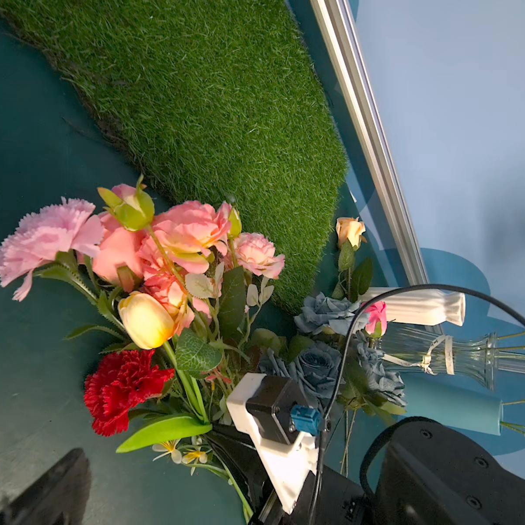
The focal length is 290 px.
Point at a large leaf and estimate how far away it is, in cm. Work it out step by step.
Position in the image: (198, 356)
Opposite edges: (176, 343), (213, 368)
Apparent span = √((213 - 176)² + (368 - 343)²) = 45 px
True span ≈ 3.3 cm
Depth = focal length · true span / apparent span = 290 · 3.3 / 45 = 21.3 cm
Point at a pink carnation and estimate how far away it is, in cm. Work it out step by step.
Position in the image: (253, 248)
Opposite edges: (235, 240), (281, 269)
Apparent span = √((281 - 235)² + (269 - 240)²) = 54 px
True span ≈ 5.4 cm
Depth = focal length · true span / apparent span = 290 · 5.4 / 54 = 29.0 cm
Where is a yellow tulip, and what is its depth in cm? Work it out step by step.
Position in the image: (145, 318)
Opposite edges: (129, 296), (162, 343)
Apparent span = √((162 - 129)² + (343 - 296)²) = 57 px
True span ≈ 3.6 cm
Depth = focal length · true span / apparent span = 290 · 3.6 / 57 = 18.3 cm
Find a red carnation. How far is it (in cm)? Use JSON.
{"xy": [125, 381], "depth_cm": 21.9}
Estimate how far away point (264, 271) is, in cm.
28.7
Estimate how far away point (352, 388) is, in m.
0.358
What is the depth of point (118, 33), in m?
0.235
